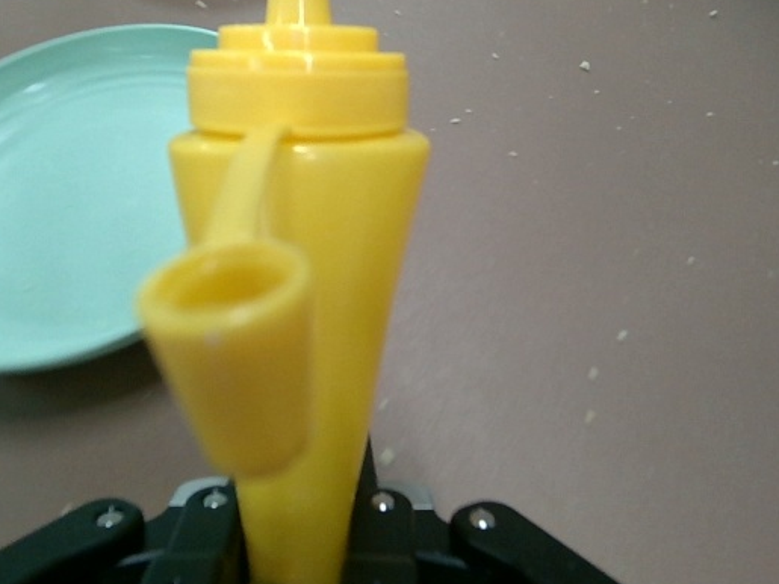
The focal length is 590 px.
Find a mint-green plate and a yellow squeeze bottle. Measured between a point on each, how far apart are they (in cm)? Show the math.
Mint-green plate: pixel (21, 209), depth: about 26.9 cm
Yellow squeeze bottle: pixel (297, 93), depth: about 7.3 cm
Difference in the image plane: about 14.6 cm
Depth difference = 26.9 - 7.3 = 19.6 cm
Total distance = sqrt(difference in the image plane^2 + depth difference^2) = sqrt(14.6^2 + 19.6^2) = 24.4 cm
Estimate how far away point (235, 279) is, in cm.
6.9
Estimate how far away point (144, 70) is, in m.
0.316
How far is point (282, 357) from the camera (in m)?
0.073
